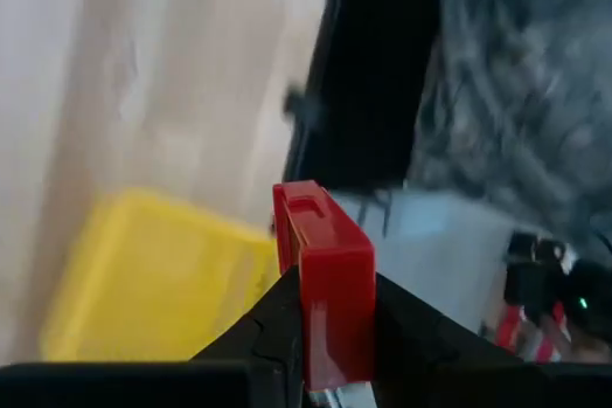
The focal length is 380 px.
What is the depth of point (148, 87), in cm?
22.4
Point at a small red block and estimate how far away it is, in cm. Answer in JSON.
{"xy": [319, 275], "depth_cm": 7.6}
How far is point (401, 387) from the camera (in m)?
0.071
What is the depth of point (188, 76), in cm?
24.2
